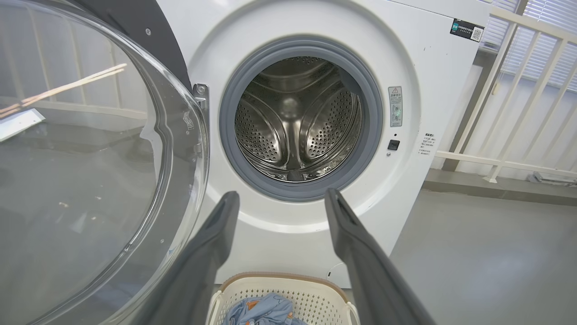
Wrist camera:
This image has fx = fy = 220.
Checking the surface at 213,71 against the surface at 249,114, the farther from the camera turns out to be the surface at 249,114.
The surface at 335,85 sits 71 cm from the camera.
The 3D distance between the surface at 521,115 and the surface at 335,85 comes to 138 cm.
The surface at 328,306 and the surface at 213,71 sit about 54 cm from each other.
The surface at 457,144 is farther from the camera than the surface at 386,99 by 97 cm.
